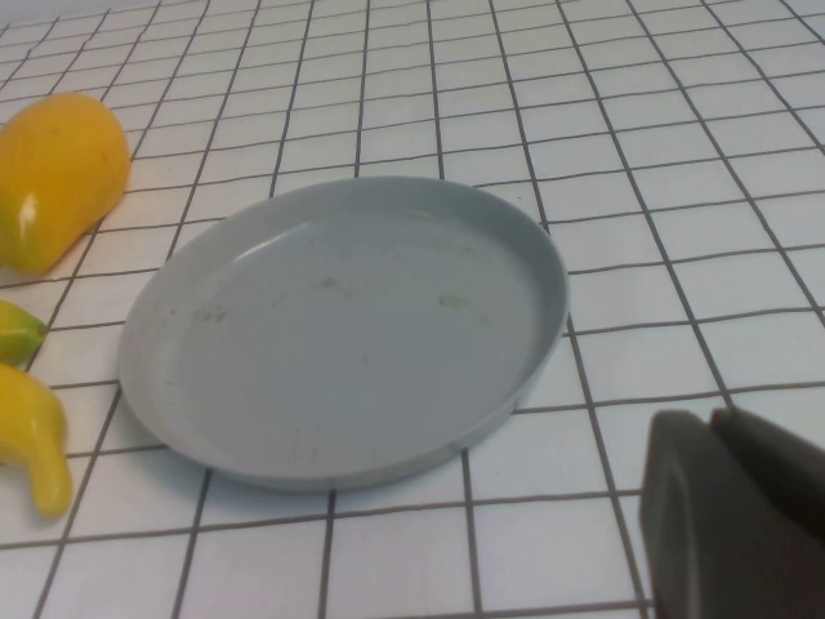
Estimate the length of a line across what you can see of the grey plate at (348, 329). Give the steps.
Physical span ≈ 19.7 cm
Edge pixels: (117, 367), (569, 302)
Apparent span = √((569 - 117)² + (367 - 302)²) = 457 px
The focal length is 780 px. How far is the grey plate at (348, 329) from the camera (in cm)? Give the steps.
Distance from the camera = focal length · physical span / apparent span = 780 · 19.7 / 457 = 33.6 cm
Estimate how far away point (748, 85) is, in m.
0.504
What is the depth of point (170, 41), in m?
0.700
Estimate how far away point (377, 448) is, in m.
0.309
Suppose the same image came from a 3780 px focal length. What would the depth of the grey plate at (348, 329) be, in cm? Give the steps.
Distance from the camera = focal length · physical span / apparent span = 3780 · 19.7 / 457 = 162.9 cm
